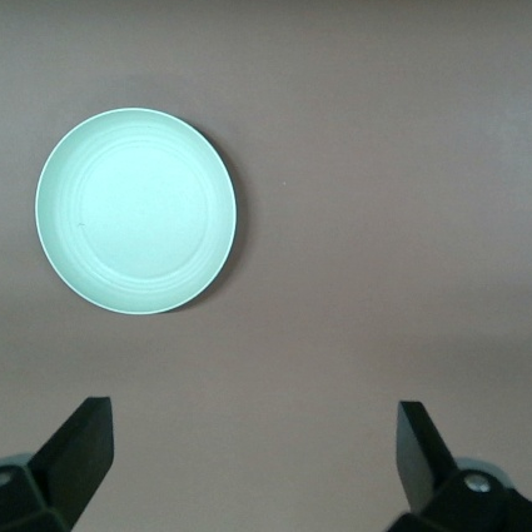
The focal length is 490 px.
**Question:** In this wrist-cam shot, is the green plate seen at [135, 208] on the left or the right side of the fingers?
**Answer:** It's left for the green plate seen at [135, 208].

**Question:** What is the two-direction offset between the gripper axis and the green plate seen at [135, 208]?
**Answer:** The gripper should go 0.16m to the left and 0.04m up.

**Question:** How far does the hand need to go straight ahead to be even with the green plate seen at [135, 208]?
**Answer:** Approx. 0.40m.

